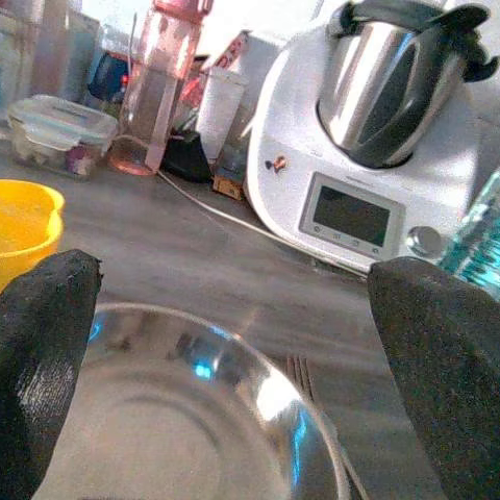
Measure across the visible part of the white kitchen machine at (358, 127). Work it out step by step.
True size: about 31.7 cm
Opposite edges: (257, 107), (476, 150)
Size in pixels = sqrt((476 - 257)^2 + (150 - 107)^2) = 223 px
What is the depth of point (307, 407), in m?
0.218
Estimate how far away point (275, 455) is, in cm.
20.2
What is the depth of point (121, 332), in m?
0.228
